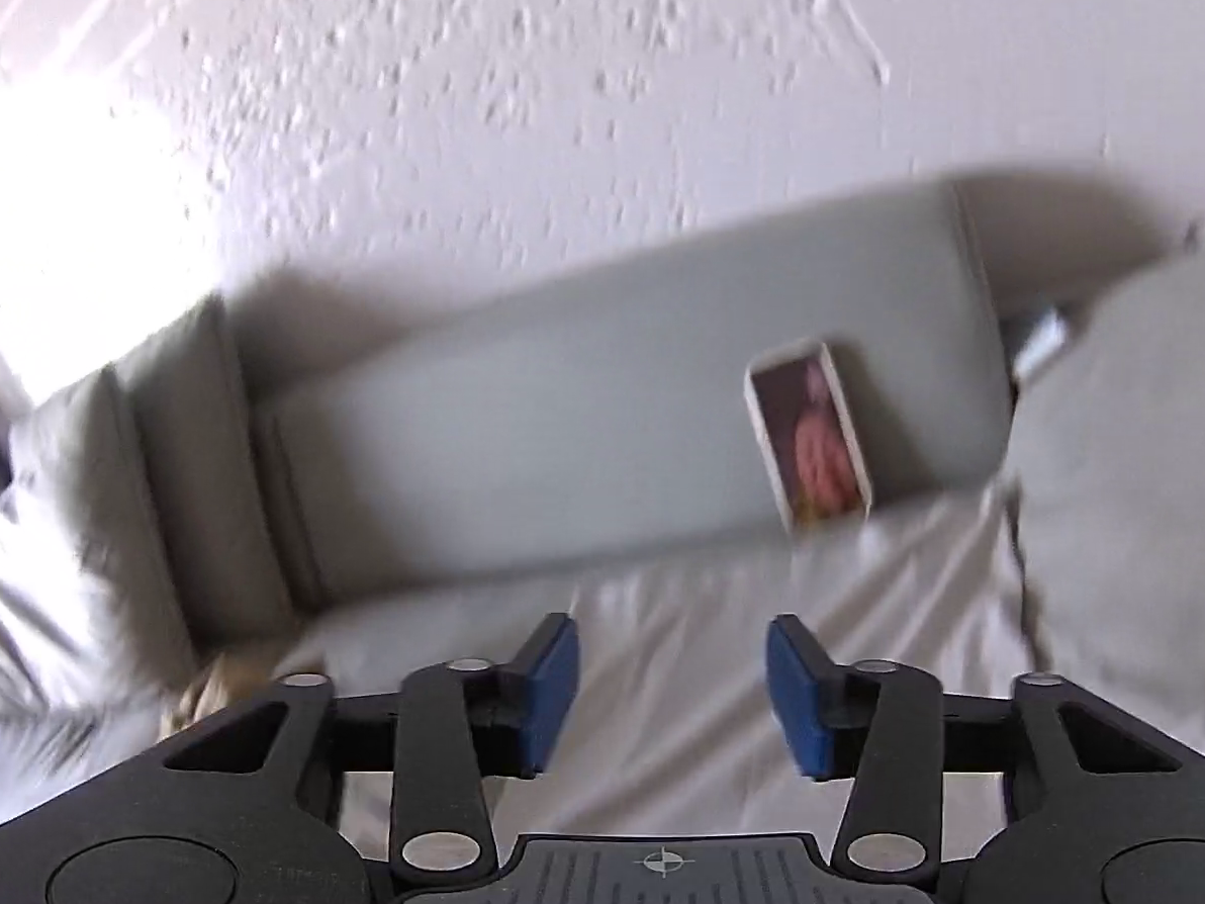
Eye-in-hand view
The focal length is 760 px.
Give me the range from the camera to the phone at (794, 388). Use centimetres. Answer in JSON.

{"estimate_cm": 61.1}

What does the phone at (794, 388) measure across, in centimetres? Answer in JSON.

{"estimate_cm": 7.9}

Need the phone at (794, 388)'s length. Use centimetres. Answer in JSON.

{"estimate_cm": 14.9}

